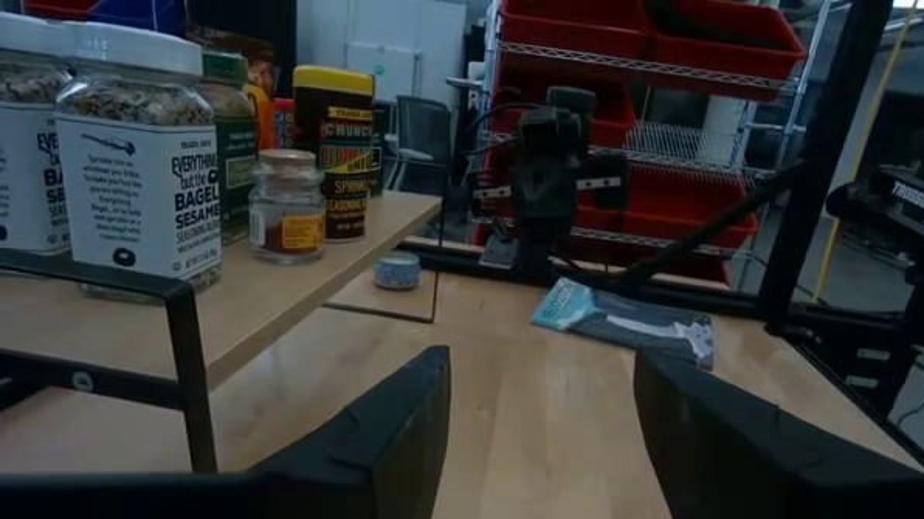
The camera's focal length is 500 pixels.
- the white-lidded jar at x=132, y=110 up/down offset (gripper frame): Up 0.053 m
- the white-lidded jar at x=132, y=110 left-right relation to gripper: Left
- distance from camera to the green-lidded jar at x=225, y=67: 0.277 m
- wrist-cam fingertip alignment to the green-lidded jar at x=225, y=67: Left 0.164 m, up 0.074 m
